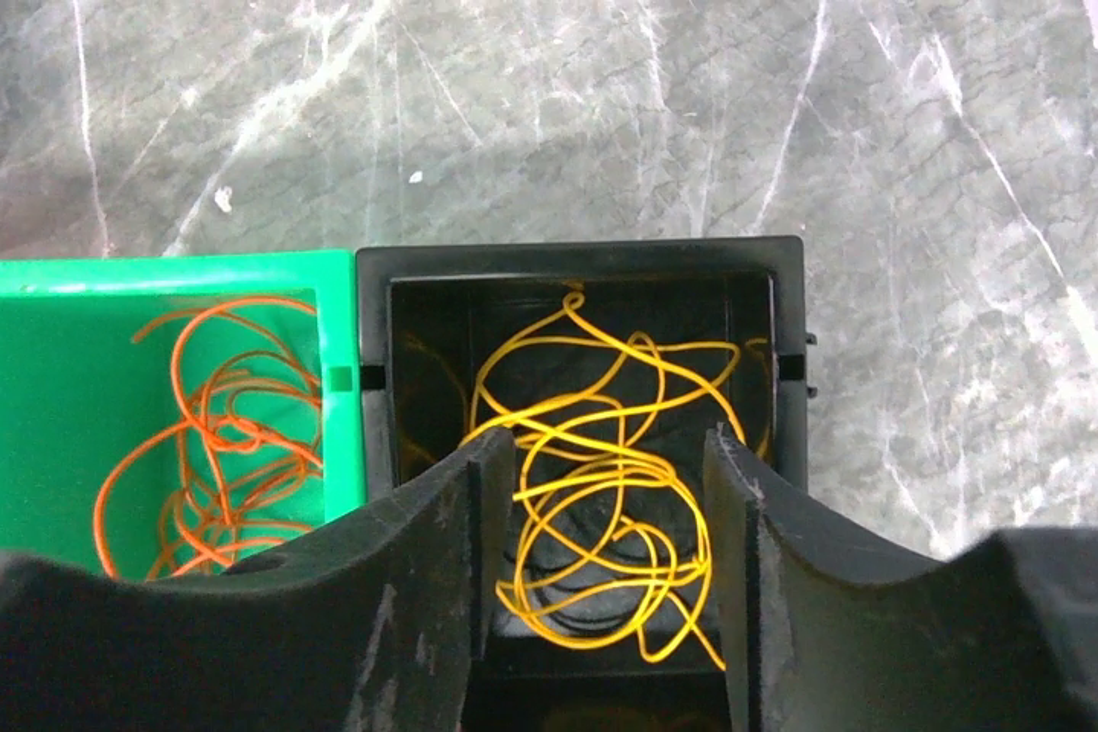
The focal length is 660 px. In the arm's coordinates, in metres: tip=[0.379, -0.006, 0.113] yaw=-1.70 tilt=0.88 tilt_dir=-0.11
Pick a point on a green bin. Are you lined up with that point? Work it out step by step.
Green bin: pixel (72, 382)
Spot straight below the gripper: (625, 416)
Gap right in the picture ≈ -0.176 m
Gap up in the picture ≈ 0.012 m
Picture right, in the arm's axes = (cos(yaw), sin(yaw)) = (cos(-1.70), sin(-1.70)) = (-0.129, -0.992)
Picture up, in the arm's axes = (-sin(yaw), cos(yaw)) = (0.992, -0.129)
Move = gap right × picture right + gap up × picture up = -0.176 × (-0.129, -0.992) + 0.012 × (0.992, -0.129) = (0.035, 0.173) m
Target = tip + move = (0.379, -0.006) + (0.035, 0.173) = (0.414, 0.167) m
Distance to move = √(0.035² + 0.173²) = 0.177 m
Lined up (within 0.02 m)? 0.177 ≥ 0.02, so no
